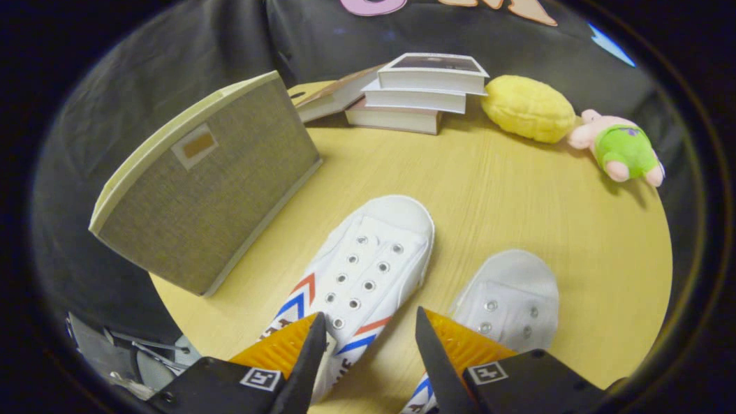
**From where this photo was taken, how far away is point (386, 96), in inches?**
12.9 in

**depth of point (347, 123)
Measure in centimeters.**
41.4 cm

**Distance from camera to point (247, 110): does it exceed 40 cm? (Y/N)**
N

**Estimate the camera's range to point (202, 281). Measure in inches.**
8.3 in

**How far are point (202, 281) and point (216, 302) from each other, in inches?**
1.4 in

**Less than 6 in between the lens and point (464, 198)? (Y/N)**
N

